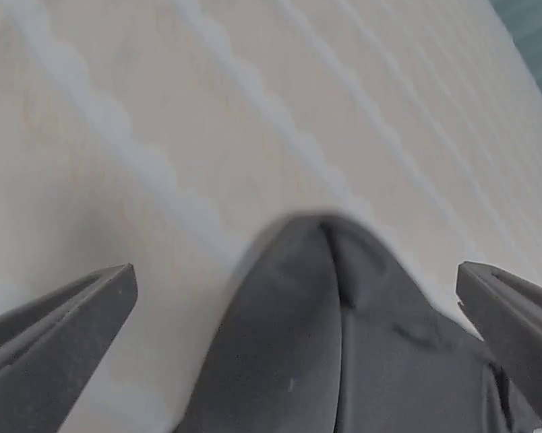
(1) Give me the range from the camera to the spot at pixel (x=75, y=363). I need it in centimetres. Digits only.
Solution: 7.8
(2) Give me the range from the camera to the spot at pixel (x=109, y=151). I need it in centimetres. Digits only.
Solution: 13.2
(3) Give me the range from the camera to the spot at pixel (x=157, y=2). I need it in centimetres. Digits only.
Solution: 14.9
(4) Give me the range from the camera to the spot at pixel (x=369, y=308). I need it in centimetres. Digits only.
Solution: 19.1
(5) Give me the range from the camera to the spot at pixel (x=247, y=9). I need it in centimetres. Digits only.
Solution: 18.6
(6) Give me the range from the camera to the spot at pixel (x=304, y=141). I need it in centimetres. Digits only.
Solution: 19.8
